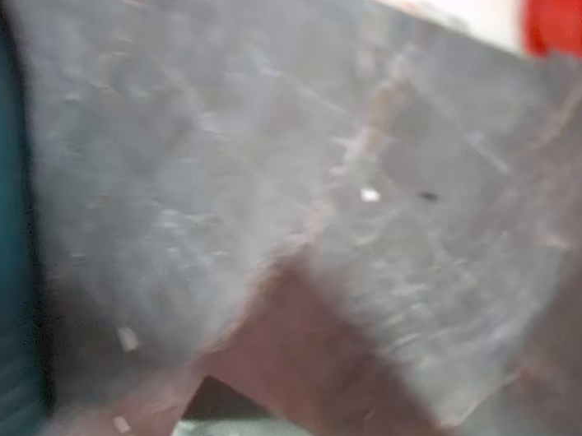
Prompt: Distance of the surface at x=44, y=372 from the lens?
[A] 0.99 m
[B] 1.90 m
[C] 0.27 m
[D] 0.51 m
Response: [C]

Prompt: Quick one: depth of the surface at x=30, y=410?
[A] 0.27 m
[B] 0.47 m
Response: [A]

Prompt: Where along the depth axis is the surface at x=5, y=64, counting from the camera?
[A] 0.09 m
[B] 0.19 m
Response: [B]

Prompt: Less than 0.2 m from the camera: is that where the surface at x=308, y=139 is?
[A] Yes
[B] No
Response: [A]

